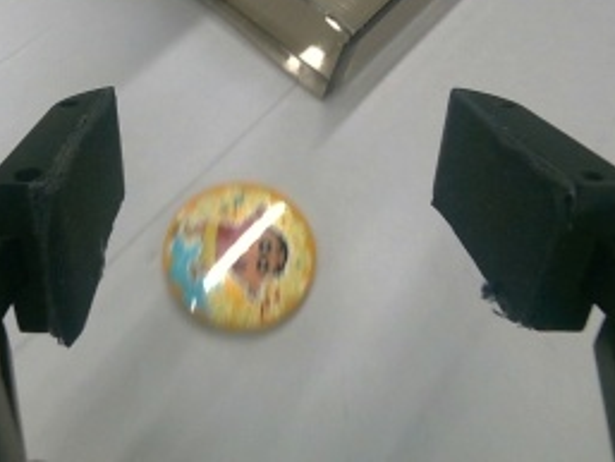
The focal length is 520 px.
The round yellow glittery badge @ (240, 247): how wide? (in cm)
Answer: 4.3
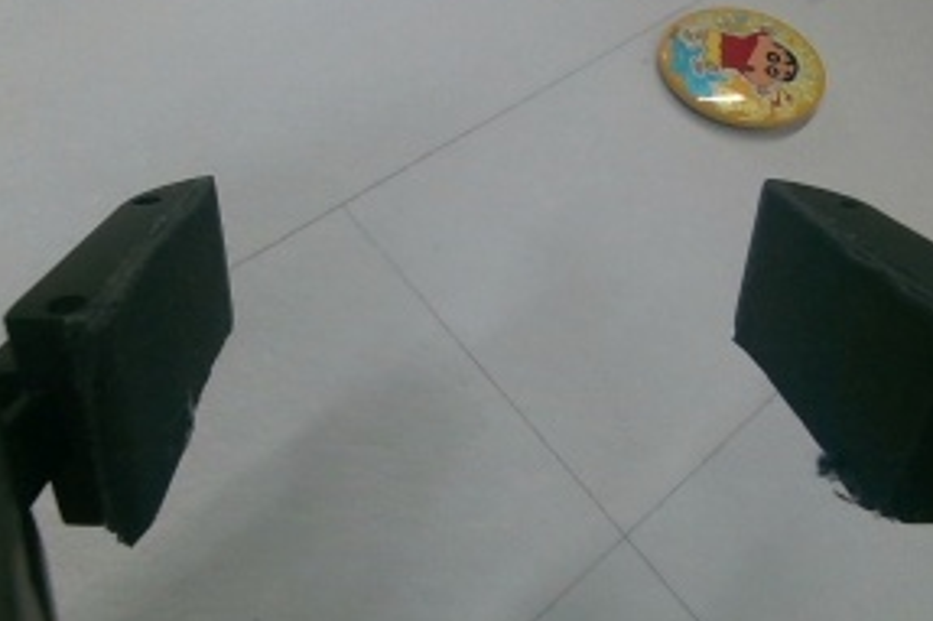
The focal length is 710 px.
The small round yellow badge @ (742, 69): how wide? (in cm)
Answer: 4.3
